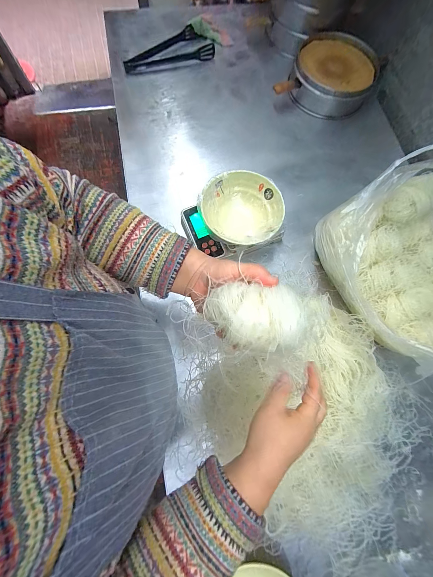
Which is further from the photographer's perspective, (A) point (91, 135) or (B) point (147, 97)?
(A) point (91, 135)

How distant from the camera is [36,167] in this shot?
221 millimetres

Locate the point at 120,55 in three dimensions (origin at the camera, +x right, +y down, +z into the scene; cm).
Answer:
(-28.0, -68.1, 68.5)

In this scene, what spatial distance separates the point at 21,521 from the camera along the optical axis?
0.120 m

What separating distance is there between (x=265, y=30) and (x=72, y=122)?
4.681 ft

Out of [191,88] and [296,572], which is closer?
[296,572]

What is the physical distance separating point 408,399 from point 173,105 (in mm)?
951

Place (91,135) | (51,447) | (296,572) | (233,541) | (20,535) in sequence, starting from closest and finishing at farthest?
(20,535), (51,447), (233,541), (296,572), (91,135)

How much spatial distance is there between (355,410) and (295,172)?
58.5cm

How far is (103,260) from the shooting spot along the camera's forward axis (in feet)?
0.945

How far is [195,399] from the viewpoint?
0.487 metres

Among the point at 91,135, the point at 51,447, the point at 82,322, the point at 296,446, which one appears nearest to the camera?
the point at 51,447

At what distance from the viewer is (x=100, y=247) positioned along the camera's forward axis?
283 mm

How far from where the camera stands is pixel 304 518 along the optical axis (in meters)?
0.418

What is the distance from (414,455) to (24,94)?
102.92 inches

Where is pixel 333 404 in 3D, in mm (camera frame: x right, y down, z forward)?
(215, 215, 434)

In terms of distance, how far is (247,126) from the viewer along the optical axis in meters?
0.659

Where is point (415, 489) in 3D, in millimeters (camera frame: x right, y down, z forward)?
(387, 392, 457)

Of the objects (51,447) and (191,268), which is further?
(191,268)

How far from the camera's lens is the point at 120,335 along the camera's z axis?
0.762 ft

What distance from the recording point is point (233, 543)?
0.709ft

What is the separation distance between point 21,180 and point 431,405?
2.493 feet

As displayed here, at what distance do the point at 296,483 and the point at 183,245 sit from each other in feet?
1.515
